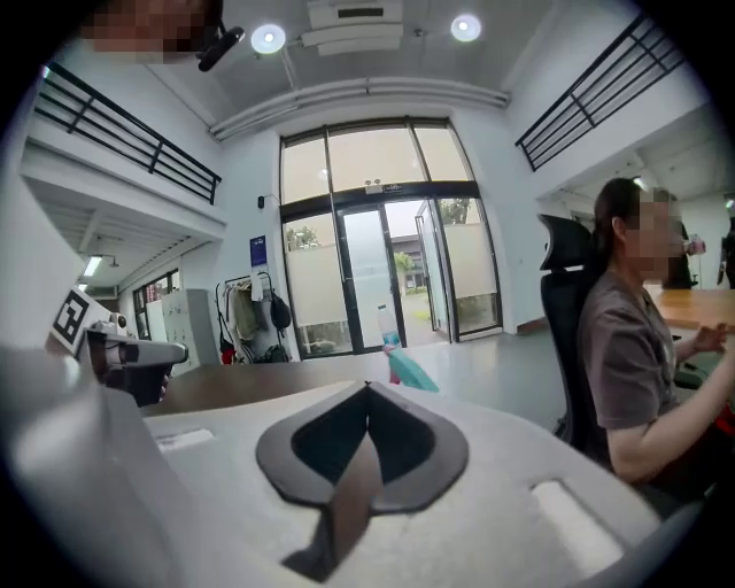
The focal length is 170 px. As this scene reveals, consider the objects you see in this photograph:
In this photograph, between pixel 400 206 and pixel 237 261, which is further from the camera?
pixel 400 206

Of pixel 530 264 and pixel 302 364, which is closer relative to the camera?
pixel 302 364

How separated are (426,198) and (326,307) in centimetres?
236.5

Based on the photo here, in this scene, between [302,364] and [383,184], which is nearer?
[302,364]

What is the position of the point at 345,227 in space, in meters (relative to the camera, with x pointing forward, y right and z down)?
(2.594, -0.387, -1.079)

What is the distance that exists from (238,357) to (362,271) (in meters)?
2.15

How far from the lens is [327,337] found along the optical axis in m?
2.69

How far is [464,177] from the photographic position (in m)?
2.56

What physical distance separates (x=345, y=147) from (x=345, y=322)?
3.06 m

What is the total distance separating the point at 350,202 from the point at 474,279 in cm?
232.8

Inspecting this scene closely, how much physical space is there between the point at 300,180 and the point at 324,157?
600mm

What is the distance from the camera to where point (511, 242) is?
7.422 feet

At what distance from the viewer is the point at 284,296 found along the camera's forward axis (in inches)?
96.09

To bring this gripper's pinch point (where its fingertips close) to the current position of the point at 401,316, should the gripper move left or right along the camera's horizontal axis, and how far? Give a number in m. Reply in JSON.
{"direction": "right", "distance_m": 0.483}

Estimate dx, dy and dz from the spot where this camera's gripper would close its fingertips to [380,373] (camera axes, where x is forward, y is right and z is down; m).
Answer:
(0.455, 0.043, 0.207)

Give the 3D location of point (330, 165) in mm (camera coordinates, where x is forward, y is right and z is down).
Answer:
(2528, -679, -2243)

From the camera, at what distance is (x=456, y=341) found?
2.54 meters

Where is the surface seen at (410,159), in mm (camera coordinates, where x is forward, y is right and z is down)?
(2537, 709, -2414)

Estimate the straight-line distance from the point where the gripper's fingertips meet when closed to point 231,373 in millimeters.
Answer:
884

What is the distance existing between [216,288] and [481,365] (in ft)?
12.05

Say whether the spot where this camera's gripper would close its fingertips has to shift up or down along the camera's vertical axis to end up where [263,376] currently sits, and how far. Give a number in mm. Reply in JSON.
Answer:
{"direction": "down", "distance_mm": 272}

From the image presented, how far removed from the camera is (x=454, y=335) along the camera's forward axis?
2.53 metres

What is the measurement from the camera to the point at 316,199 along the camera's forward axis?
8.252 ft

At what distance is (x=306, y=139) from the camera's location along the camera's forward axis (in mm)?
2535

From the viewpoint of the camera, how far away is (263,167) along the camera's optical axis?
2274 mm
